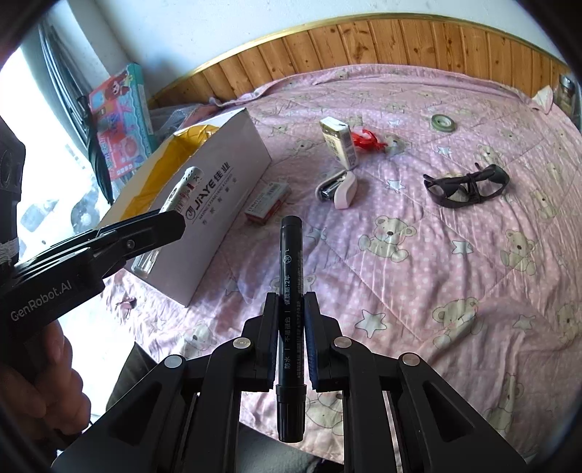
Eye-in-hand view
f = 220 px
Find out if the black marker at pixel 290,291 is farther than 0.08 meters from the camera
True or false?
True.
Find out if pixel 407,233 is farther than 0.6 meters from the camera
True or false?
False.
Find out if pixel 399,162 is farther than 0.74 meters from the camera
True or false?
False.
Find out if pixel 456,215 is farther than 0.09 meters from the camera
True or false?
True.
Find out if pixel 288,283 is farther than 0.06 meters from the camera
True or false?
True.
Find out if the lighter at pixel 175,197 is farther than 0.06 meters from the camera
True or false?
True.
